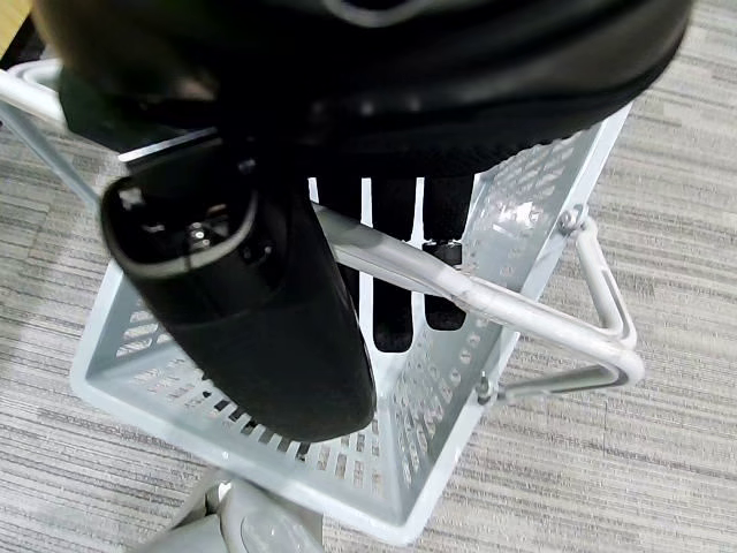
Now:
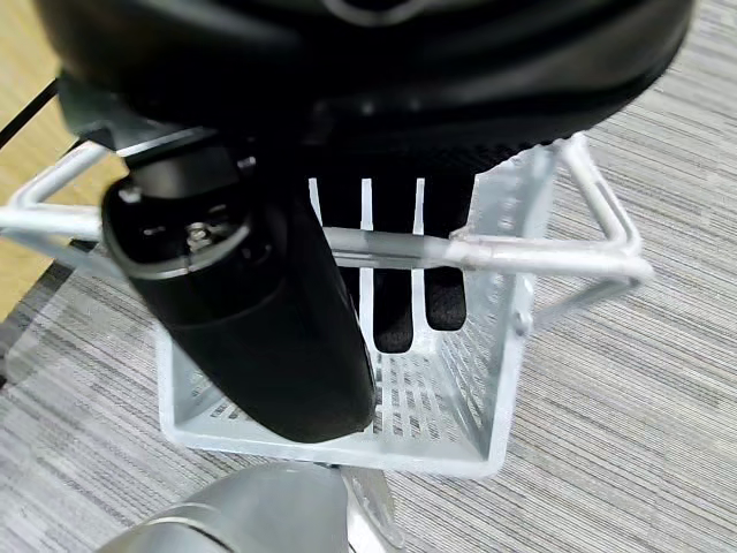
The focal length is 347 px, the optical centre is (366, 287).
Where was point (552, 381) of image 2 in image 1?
hidden
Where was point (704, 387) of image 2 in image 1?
[629, 279]
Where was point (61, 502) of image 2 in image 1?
out of view
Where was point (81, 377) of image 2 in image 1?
out of view
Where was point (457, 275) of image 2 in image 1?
moved
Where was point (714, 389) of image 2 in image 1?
[639, 279]
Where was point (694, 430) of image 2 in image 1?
hidden
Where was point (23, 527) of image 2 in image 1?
out of view
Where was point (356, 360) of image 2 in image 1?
on the gripper
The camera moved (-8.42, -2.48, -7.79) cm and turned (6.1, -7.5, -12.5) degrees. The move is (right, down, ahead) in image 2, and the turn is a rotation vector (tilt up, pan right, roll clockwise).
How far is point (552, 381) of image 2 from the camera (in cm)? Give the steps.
In image 1: hidden, so can't triangulate
Depth ≈ 62.3 cm
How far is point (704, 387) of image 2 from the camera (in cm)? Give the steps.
In image 1: (629, 279)
Lens distortion: small
Without the rotation = (629, 279) rotated by (-6.1, 7.5, 12.5) degrees = (703, 387)
Disparity in x = 703 - 704 = -1 px, too small to triangulate
Depth ≈ 60.3 cm
